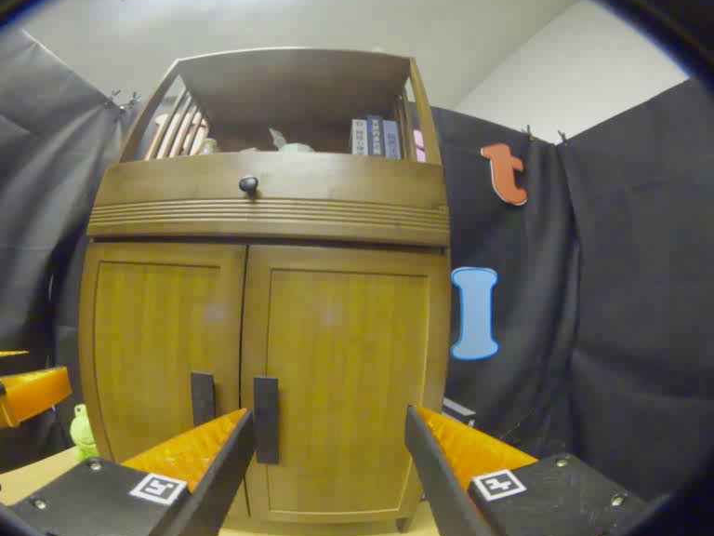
**What depth does the camera see the spot at pixel (506, 312) at (cm)?**
about 87.7 cm

**Say the depth of the spot at pixel (384, 269). I need it in cm.**
about 38.1 cm

**Please tell me whether the spot at pixel (269, 482) or the spot at pixel (77, 253) is farther from the camera.**
the spot at pixel (77, 253)

**If I'm looking through this camera, how far away is the spot at pixel (575, 249) (cm)?**
about 87.3 cm

**What's the camera's distance to the spot at pixel (417, 372) (cm)?**
about 36.3 cm

**Can you tell how far the spot at pixel (245, 321) is from the camera (cm)?**
about 34.3 cm

